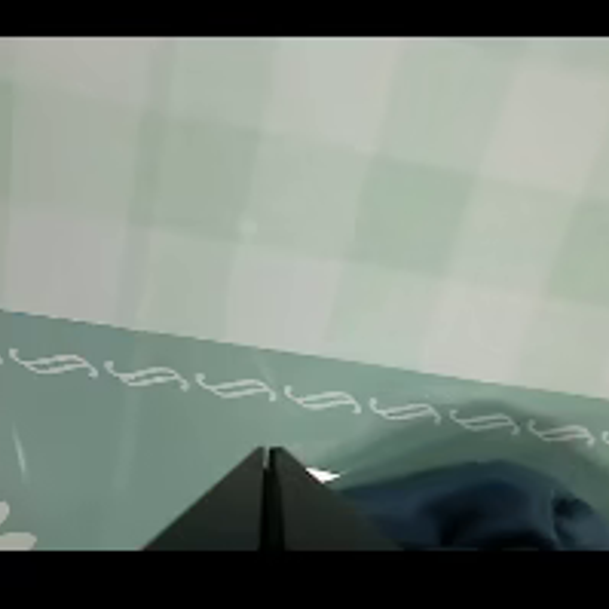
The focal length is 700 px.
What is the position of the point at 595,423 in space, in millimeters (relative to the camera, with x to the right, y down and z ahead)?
(134, 55, 331)

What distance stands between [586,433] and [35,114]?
0.272m

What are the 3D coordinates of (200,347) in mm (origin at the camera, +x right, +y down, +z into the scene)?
(-42, 17, 284)

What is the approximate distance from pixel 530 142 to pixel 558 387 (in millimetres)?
113

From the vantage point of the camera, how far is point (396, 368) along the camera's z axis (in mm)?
302

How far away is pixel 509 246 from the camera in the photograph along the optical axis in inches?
11.26

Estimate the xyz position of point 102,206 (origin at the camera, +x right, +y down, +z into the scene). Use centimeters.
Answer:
(-7.4, -3.6, 25.4)

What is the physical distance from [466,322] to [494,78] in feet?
0.317

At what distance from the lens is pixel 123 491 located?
30.7 cm

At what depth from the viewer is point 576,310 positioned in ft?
0.996

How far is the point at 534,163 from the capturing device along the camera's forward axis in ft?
0.897

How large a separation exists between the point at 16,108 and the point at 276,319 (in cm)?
12.3

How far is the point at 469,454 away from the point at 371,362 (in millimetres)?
72

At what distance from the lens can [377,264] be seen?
11.05 inches

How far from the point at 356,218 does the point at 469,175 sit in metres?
0.045

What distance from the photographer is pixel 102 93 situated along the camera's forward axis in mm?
238

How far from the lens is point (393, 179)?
10.52 inches

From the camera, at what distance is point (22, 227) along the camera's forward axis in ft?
0.828
